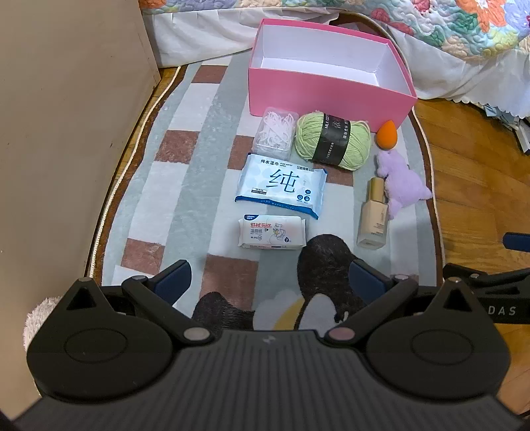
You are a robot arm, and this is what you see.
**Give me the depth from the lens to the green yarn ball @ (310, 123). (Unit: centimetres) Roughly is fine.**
34

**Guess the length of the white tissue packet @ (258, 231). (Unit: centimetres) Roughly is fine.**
9

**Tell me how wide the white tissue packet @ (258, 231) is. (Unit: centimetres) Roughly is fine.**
4

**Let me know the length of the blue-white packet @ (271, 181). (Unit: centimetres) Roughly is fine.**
12

